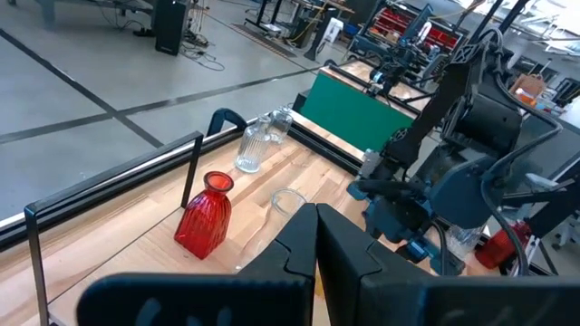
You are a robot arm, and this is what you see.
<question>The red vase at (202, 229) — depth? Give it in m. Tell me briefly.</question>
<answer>Looking through the camera, the red vase at (202, 229) is about 0.376 meters away.</answer>
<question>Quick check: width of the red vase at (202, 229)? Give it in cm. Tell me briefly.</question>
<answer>The span of the red vase at (202, 229) from edge to edge is 5.6 centimeters.</answer>
